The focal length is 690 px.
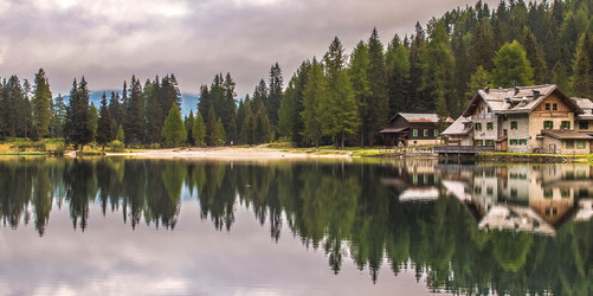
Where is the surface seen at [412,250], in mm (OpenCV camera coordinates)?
(3554, 3155, 21515)

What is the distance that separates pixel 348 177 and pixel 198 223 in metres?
28.2

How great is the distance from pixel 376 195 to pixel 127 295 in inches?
1003

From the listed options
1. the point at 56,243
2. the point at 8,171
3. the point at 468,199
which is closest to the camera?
the point at 56,243

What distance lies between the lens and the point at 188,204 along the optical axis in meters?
37.8

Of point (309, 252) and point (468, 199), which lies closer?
point (309, 252)

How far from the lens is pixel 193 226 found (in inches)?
1130

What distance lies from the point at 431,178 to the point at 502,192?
1397cm

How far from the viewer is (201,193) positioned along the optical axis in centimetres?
4444

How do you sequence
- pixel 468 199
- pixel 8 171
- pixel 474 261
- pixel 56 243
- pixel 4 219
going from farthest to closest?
1. pixel 8 171
2. pixel 468 199
3. pixel 4 219
4. pixel 56 243
5. pixel 474 261

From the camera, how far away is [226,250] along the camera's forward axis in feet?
74.5

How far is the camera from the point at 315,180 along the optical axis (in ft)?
174

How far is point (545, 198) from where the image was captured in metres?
37.7

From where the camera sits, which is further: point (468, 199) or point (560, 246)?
point (468, 199)

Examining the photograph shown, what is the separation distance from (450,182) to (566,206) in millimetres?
16793

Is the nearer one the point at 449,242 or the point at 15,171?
the point at 449,242

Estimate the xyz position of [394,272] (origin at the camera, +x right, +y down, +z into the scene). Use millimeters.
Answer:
(2571, 3287, 18360)

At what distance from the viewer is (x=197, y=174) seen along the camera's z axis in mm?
64518

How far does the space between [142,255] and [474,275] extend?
10.1 m

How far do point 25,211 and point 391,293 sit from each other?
77.6ft

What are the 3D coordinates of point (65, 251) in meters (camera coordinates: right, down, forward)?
(-7.47, 3.35, 22.16)

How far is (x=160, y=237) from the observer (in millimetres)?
25668

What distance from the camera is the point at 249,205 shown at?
36.8m
